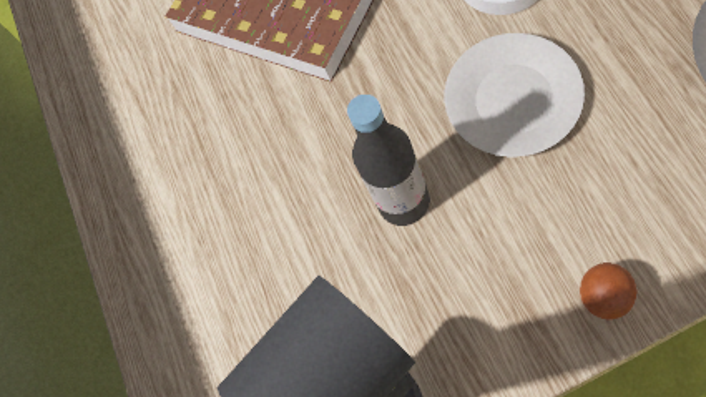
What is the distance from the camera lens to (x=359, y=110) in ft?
2.565

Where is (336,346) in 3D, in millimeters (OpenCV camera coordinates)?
(-8, 73, 448)

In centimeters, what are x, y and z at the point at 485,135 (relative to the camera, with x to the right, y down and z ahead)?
(15.1, -7.1, 98.8)

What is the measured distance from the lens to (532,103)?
99.7 centimetres

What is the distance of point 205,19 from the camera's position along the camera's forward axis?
1095mm

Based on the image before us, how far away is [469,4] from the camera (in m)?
1.061

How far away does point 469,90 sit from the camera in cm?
101.5

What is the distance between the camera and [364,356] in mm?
449

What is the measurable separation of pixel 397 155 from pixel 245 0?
1.217 feet

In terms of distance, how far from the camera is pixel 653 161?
0.946m

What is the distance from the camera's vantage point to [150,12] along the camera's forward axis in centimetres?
116.1

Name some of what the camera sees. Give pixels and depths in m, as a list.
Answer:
- bottle (387, 163): 0.840 m
- book (276, 0): 1.084 m

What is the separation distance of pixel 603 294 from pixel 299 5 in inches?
19.92

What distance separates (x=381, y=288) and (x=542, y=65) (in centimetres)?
31.9
